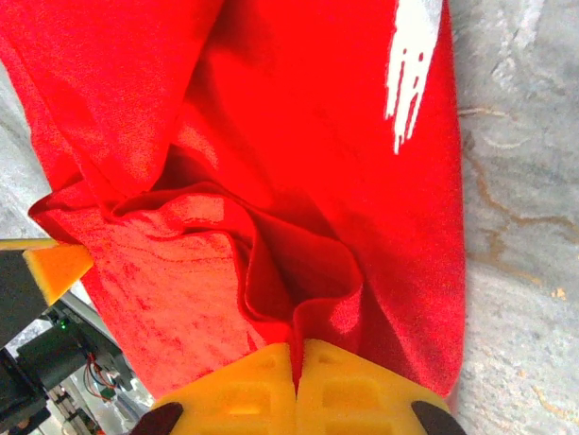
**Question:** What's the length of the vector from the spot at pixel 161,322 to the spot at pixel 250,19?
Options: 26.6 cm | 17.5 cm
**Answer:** 17.5 cm

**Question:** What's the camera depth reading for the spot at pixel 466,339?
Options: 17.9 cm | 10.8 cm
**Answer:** 10.8 cm

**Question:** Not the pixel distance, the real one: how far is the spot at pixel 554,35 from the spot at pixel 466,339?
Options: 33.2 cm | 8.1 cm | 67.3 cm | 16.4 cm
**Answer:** 8.1 cm

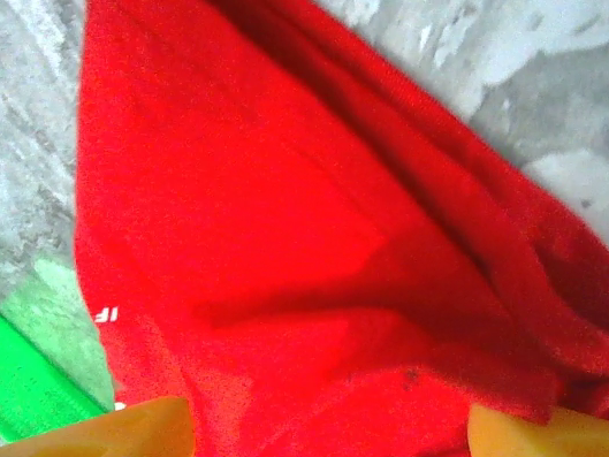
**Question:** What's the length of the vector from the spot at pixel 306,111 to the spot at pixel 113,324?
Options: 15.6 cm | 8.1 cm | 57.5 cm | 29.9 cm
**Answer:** 15.6 cm

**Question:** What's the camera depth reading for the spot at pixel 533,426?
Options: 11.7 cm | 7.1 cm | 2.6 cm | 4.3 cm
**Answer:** 7.1 cm

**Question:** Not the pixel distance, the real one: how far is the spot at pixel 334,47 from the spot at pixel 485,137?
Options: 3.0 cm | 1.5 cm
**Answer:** 3.0 cm

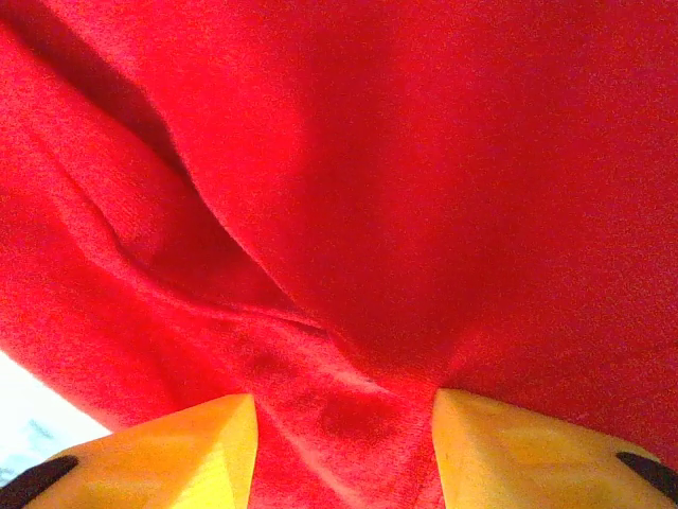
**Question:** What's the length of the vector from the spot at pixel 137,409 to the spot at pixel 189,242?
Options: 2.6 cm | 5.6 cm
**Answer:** 5.6 cm

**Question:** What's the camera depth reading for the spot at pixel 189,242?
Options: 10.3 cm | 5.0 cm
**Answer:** 10.3 cm

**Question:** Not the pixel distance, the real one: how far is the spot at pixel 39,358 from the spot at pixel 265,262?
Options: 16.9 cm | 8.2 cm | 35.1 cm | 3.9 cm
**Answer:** 8.2 cm

